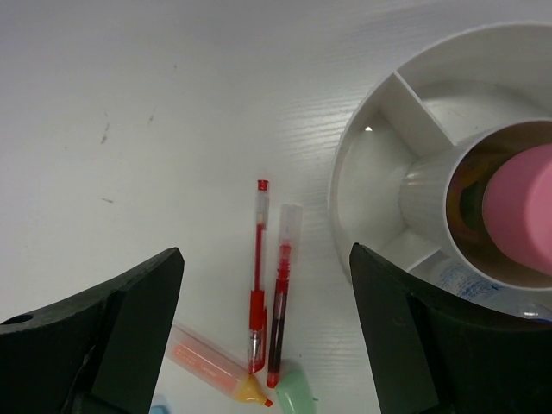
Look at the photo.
What's the camera's distance to point (157, 80), in cm? Tell me briefly.
Relative to the camera, point (157, 80) sits at a depth of 26.6 cm.
Find the distance between point (143, 174) and the camera. (Unit: cm) Tell me briefly.
The range from the camera to point (143, 174) is 27.3 cm.
How far is point (414, 352) from where the picture was taken, in cm? Tell me briefly.
Point (414, 352) appears at a camera distance of 8.0 cm.
Between point (340, 38) and point (145, 290), which is further from where the shot was taken? Tell me briefly.
Ranking point (145, 290) and point (340, 38) by depth, the farther comes out as point (340, 38).
the depth at point (441, 56), in cm? Tell me briefly.
Looking through the camera, point (441, 56) is about 15.2 cm away.
Checking: how far is point (145, 290) from point (143, 174), in cm? Tell me briefly.
Point (145, 290) and point (143, 174) are 18.5 cm apart.
Tell me if point (279, 360) is beyond 11 cm from the camera. Write 1 for yes and 0 for no.
1
Distance between point (340, 38) and point (414, 352) please
(Unit: cm) Tell me briefly.
As the crow flies, point (340, 38) to point (414, 352) is 22.4 cm.
